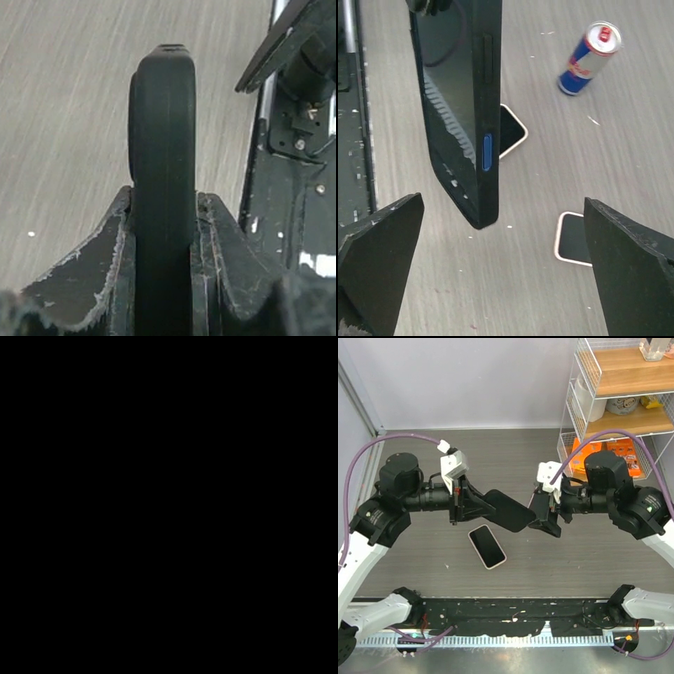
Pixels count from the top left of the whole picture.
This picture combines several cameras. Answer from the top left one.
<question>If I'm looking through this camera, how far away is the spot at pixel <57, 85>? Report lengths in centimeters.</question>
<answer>Estimated at 57.7 cm.</answer>
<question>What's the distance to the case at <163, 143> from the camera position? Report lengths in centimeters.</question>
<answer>It's 10.3 cm away.</answer>
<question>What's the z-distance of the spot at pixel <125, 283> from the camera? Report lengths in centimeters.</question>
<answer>The depth is 9.0 cm.</answer>
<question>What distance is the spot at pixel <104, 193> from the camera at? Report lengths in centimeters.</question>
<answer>I'd say 53.5 cm.</answer>
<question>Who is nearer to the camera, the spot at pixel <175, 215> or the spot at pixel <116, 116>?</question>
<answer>The spot at pixel <175, 215> is nearer.</answer>
